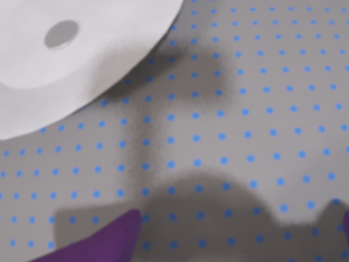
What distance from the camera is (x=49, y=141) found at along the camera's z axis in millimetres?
147

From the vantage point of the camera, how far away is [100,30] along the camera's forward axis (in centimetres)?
16.8

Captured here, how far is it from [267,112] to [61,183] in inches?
3.89

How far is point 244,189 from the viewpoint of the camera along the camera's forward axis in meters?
0.121

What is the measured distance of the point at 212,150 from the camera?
0.427 ft

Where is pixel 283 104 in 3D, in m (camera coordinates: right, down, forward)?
(0.049, -0.012, 0.134)

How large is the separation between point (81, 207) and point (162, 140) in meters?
0.047

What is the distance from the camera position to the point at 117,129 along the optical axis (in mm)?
143

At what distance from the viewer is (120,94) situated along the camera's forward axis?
15.1cm

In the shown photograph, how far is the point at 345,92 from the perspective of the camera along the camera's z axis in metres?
0.132

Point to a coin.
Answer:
(60,35)

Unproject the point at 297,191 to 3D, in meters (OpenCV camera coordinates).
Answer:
(0.049, 0.025, 0.116)

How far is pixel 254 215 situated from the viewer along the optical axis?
0.115 meters
